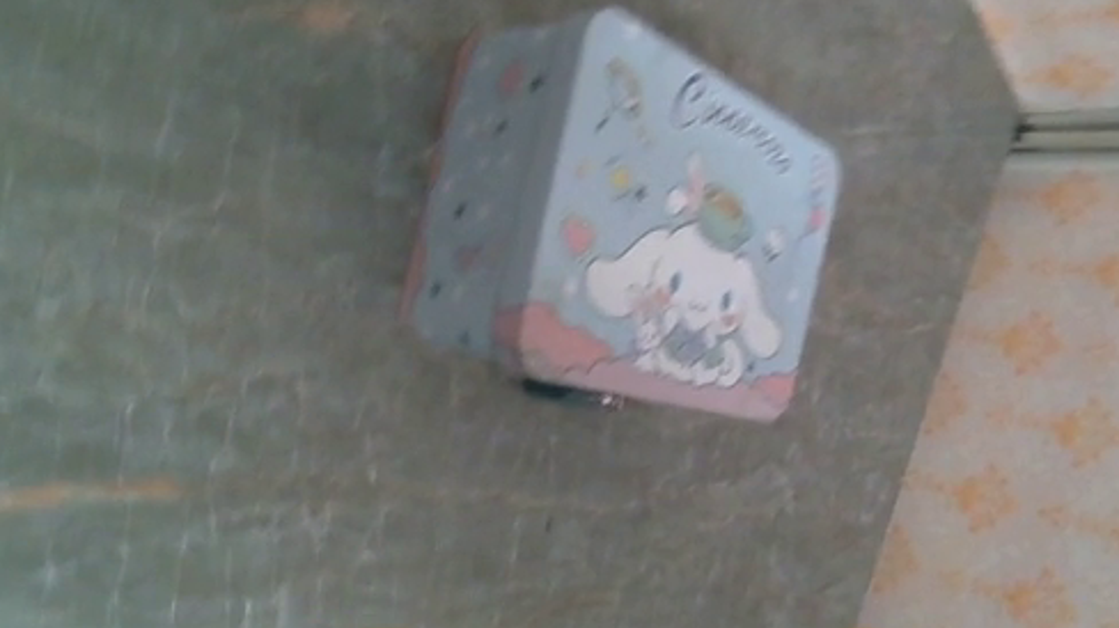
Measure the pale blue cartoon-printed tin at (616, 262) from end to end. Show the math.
Real size ~ 12.8 cm
Opposite edges: (588, 389), (666, 43)
Apparent size = sqrt((666 - 588)**2 + (389 - 43)**2) = 355 px
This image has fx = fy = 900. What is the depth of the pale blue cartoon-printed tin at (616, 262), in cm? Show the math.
Depth = focal length * real size / apparent size = 900 * 12.8 / 355 = 32.5 cm
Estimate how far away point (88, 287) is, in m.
0.268
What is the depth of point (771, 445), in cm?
55.5
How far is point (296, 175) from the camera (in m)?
0.311
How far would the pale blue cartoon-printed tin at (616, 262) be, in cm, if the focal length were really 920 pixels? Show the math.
Depth = focal length * real size / apparent size = 920 * 12.8 / 355 = 33.2 cm
